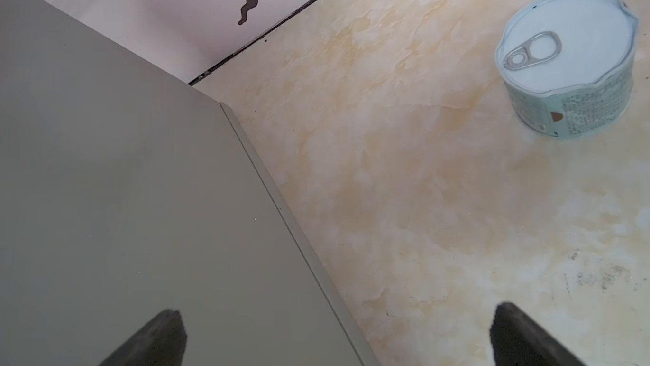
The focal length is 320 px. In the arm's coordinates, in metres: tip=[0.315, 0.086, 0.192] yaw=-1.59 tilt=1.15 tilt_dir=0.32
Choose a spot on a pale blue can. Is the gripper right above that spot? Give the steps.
Pale blue can: at (569, 67)
Spot straight below the gripper: (493, 341)
Error right in the image ~ 0.095 m
Error up in the image ~ 0.130 m
Image right, in the arm's axes = (cos(yaw), sin(yaw)) = (cos(-1.59), sin(-1.59)) = (-0.019, -1.000)
Image up, in the arm's axes = (-sin(yaw), cos(yaw)) = (1.000, -0.019)
Move = error right * image right + error up * image up = 0.095 * (-0.019, -1.000) + 0.130 * (1.000, -0.019) = (0.128, -0.097) m
New position = tip + move = (0.315, 0.086) + (0.128, -0.097) = (0.443, -0.011) m
Distance to move = sqrt(0.128**2 + (-0.097)**2) = 0.161 m
Lined up (within 0.02 m)? 0.161 >= 0.02, so no
